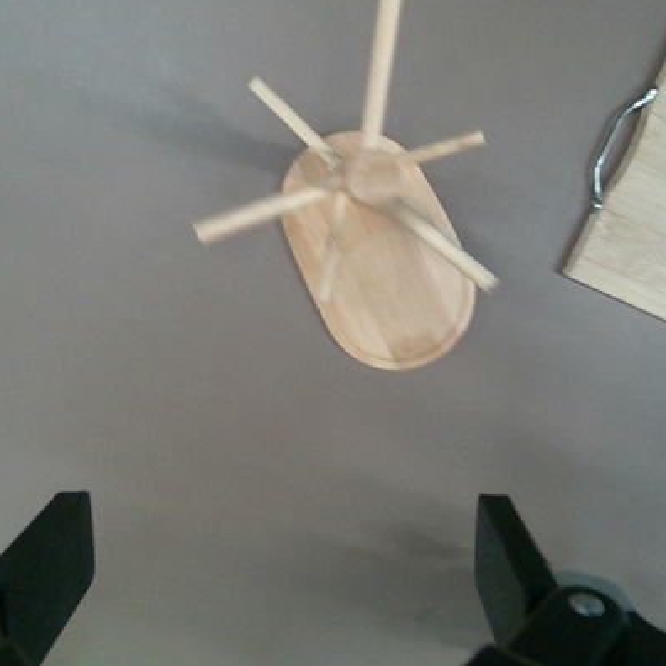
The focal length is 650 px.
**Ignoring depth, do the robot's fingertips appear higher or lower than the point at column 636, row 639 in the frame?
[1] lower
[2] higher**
[2]

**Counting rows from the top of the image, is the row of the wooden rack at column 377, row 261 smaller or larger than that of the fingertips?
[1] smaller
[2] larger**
[1]

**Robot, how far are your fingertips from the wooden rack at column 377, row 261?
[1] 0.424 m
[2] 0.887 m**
[1]

